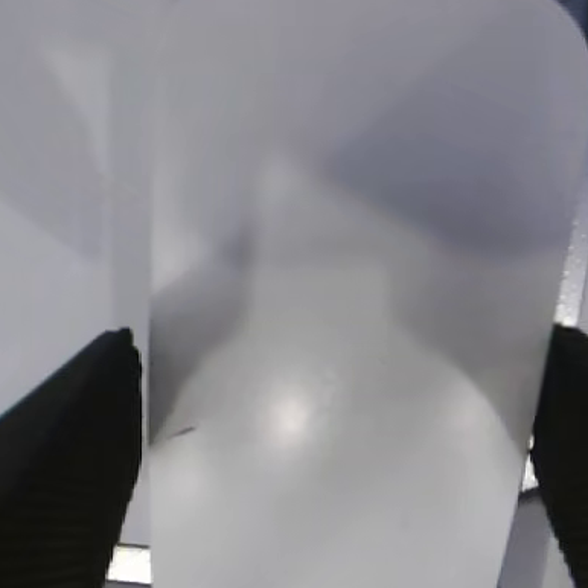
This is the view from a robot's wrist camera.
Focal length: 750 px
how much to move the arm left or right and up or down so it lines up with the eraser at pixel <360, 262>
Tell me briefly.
Roughly 0.1 inches to the right and 1.0 inches up.
